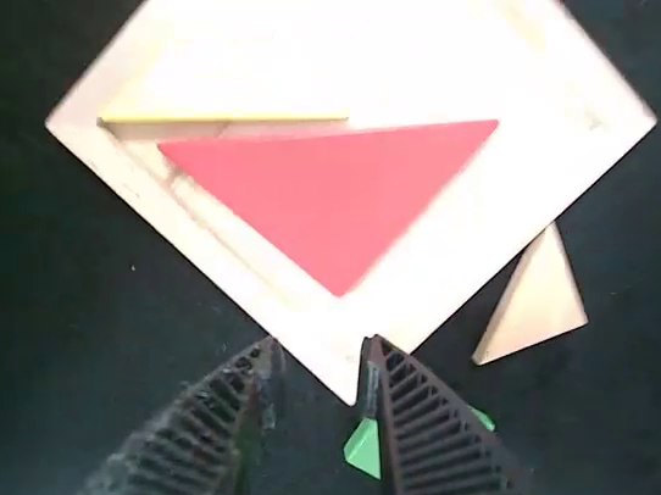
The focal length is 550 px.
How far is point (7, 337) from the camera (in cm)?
17.3
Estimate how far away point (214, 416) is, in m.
0.103
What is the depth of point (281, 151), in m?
0.160
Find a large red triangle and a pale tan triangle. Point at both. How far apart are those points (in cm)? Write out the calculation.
Large red triangle: pixel (331, 195), depth ~ 16.4 cm
Pale tan triangle: pixel (538, 305), depth ~ 17.7 cm
Gap in the image plane ~ 7.4 cm
Depth gap = 17.7 - 16.4 = 1.3 cm
Distance = sqrt(gap in the image plane**2 + depth gap**2) = sqrt(7.4**2 + 1.3**2) = 7.5 cm
